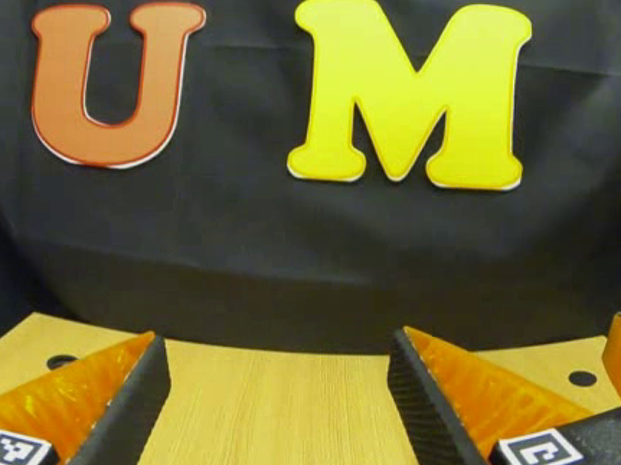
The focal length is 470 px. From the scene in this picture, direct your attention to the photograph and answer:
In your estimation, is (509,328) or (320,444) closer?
(320,444)

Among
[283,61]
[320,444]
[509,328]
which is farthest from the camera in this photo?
[509,328]

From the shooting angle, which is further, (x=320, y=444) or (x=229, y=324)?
(x=229, y=324)

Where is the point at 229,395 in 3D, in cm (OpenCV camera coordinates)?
(-9.7, 23.8, 54.6)

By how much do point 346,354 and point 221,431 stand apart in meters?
0.238

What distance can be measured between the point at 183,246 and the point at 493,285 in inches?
17.15

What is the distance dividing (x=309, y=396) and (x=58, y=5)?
2.351 feet

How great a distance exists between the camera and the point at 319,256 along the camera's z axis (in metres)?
0.611

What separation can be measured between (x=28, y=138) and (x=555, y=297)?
32.75 inches

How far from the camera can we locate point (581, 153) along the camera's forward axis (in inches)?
22.02

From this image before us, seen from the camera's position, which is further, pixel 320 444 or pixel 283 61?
pixel 283 61

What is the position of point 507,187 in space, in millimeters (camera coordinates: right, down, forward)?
(266, -60, 578)

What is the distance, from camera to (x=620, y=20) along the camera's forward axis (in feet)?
1.602

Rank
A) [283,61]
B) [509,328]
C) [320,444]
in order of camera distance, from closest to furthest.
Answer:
[320,444] → [283,61] → [509,328]

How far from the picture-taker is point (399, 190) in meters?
0.585

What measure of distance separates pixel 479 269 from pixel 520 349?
6.93 inches

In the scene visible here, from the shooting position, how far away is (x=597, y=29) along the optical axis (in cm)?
50.8

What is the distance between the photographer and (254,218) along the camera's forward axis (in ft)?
1.973

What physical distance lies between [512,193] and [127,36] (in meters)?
0.588

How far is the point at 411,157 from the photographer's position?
568mm

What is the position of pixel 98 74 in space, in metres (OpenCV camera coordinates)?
(-0.297, -0.242, 0.558)

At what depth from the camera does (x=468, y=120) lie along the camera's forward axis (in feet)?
1.815

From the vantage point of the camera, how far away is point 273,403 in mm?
536
